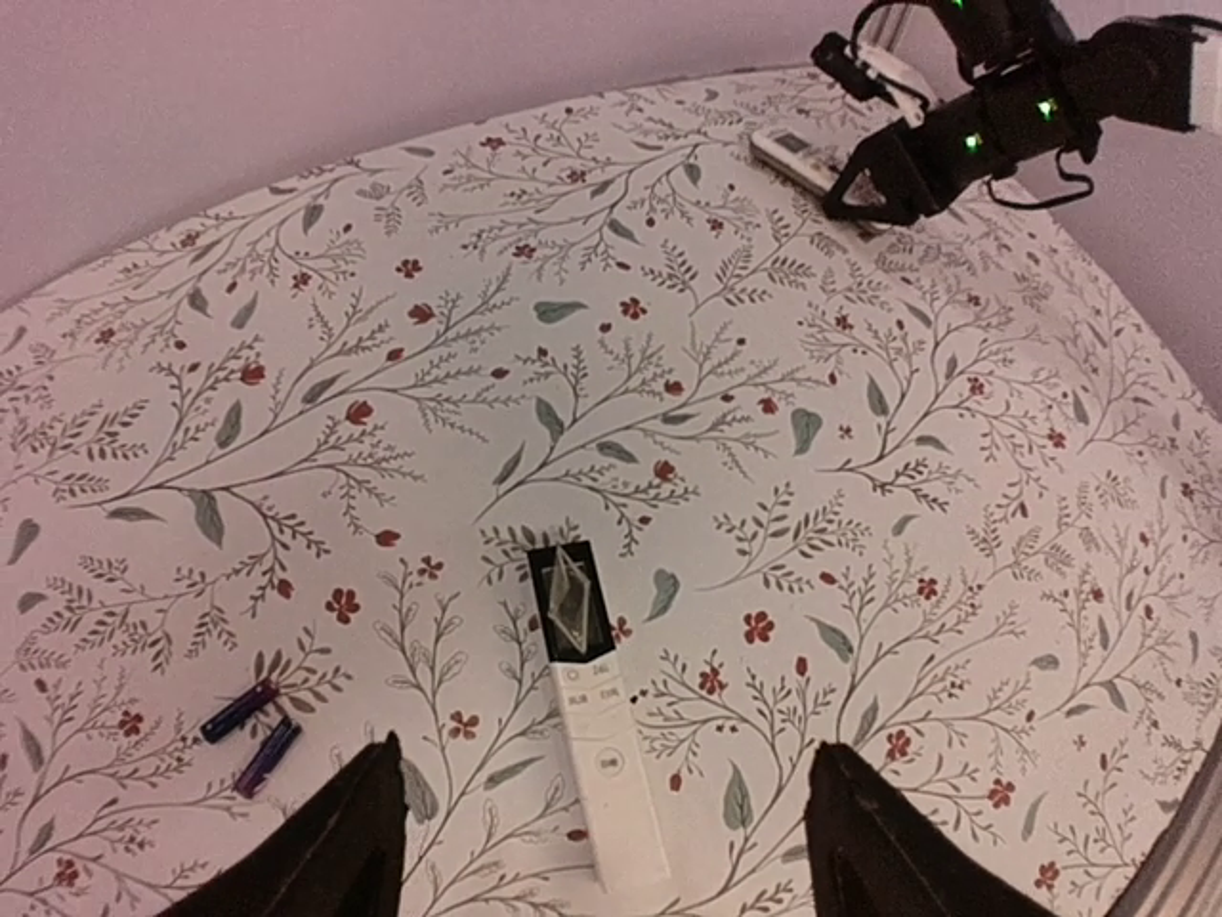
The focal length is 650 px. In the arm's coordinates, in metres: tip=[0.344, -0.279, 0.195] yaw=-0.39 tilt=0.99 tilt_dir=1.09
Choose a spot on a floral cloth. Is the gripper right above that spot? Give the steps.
Floral cloth: pixel (888, 482)
Spot straight below the gripper: (549, 792)
Offset right in the image ≈ 0.188 m
Offset up in the image ≈ 0.161 m
Image right, in the arm's axes = (cos(yaw), sin(yaw)) = (cos(-0.39), sin(-0.39)) = (0.925, -0.380)
Image up, in the arm's axes = (-sin(yaw), cos(yaw)) = (0.380, 0.925)
Move = offset right × image right + offset up × image up = 0.188 × (0.925, -0.380) + 0.161 × (0.380, 0.925) = (0.235, 0.077) m
New position = tip + move = (0.344, -0.279) + (0.235, 0.077) = (0.579, -0.202) m
Length of the move = √(0.235² + 0.077²) = 0.247 m
Lined up (within 0.02 m)? 0.247 ≥ 0.02, so no
